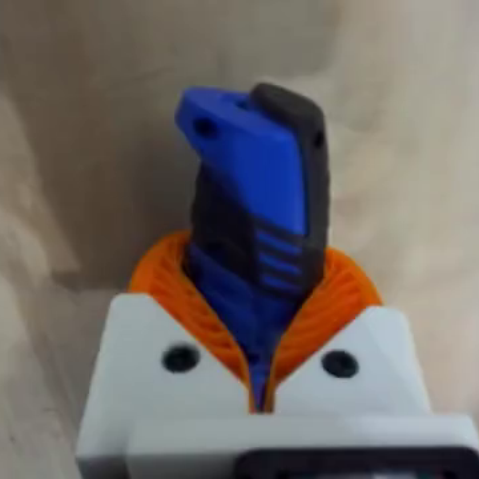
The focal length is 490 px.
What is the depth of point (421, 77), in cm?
21.4
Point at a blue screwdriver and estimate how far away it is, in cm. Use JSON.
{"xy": [252, 212], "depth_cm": 15.2}
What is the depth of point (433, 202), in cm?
24.8
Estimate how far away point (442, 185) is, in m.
0.245
